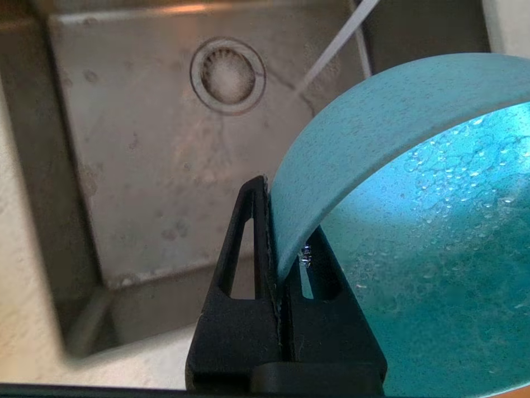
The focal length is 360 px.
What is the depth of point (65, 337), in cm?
29.2
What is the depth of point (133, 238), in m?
0.497
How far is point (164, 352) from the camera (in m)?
0.304
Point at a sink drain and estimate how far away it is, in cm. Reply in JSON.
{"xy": [225, 66], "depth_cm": 53.3}
